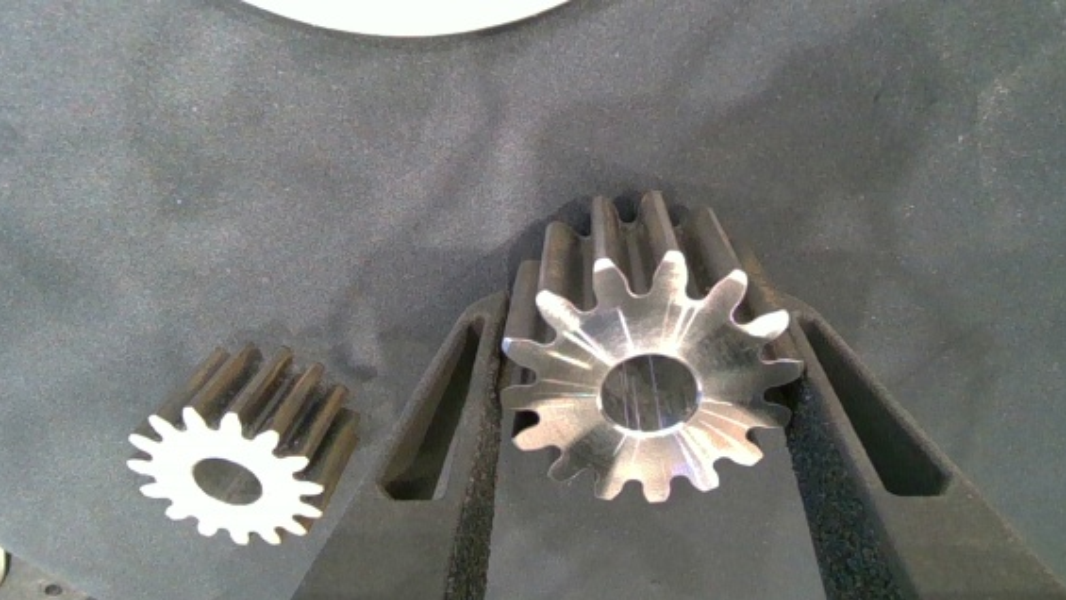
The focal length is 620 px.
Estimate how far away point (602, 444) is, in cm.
10.6
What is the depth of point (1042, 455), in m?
0.15
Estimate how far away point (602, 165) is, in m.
0.12
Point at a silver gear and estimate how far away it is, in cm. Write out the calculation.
Location: (195, 444)
Opposite edges: (132, 435), (316, 518)
Size in pixels = √((316 − 132)² + (518 − 435)²) = 202 px
True size ≈ 4.1 cm
Distance from the camera = focal length × true size / size in pixels = 620 × 4.1 / 202 = 12.6 cm
